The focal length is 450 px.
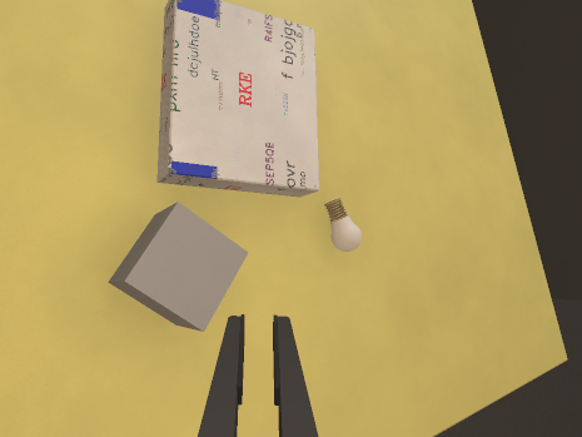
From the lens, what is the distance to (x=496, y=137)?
41.0 centimetres

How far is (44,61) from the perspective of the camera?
22.3 centimetres

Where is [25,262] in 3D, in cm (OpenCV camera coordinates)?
(-12.6, 2.1, 20.8)

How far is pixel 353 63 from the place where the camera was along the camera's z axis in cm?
33.5

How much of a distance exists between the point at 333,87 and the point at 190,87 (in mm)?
121

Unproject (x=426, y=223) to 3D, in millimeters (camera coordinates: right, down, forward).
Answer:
(101, 3, 350)

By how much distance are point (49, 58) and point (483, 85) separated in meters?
0.353

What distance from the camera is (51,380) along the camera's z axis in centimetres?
20.8

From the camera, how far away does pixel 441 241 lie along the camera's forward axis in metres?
0.355

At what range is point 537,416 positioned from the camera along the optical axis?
1656mm

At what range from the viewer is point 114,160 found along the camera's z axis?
0.235m

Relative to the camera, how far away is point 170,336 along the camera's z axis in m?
0.239
